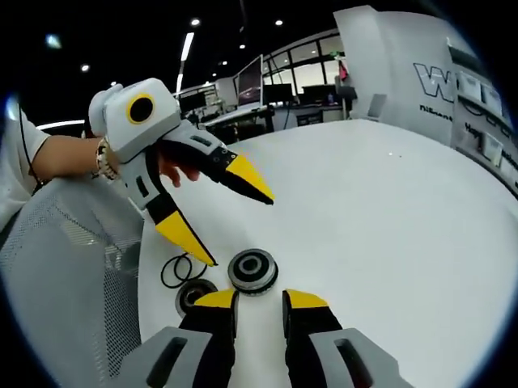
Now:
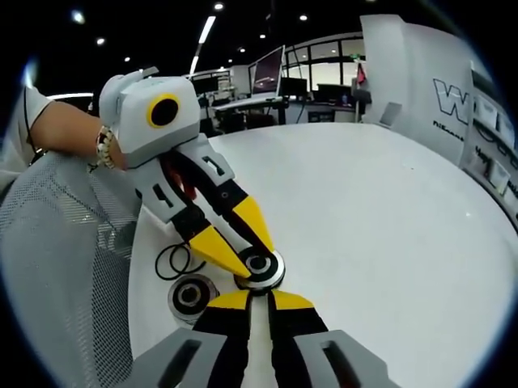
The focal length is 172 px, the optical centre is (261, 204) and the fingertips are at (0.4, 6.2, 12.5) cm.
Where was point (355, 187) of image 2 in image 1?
[345, 181]
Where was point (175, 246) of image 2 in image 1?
[178, 257]
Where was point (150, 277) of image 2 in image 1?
[156, 287]
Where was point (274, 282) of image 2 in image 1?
[265, 281]
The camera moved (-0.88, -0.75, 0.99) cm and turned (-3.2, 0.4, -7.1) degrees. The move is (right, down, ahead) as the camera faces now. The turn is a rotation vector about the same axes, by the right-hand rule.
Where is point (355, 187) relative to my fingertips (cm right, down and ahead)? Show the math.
Match in image 1: (345, 181)
Lens distortion: too large to triangulate
Depth ≈ 23.6 cm
Right of the camera ≈ 14.6 cm
Down from the camera ≈ -2.7 cm
Offset = (right, down, depth) − fingertips = (14.6, -2.7, 23.6) − (0.4, 6.2, 12.5) = (14.2, -8.9, 11.1) cm
Between the fingers? no
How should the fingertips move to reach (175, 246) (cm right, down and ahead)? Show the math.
Match in image 1: (178, 257)
Lens distortion: too large to triangulate
Depth ≈ 17.0 cm
Right of the camera ≈ -9.5 cm
Down from the camera ≈ 4.6 cm
Offset = (right, down, depth) − fingertips = (-9.5, 4.6, 17.0) − (0.4, 6.2, 12.5) = (-9.9, -1.6, 4.5) cm
Between the fingers? no
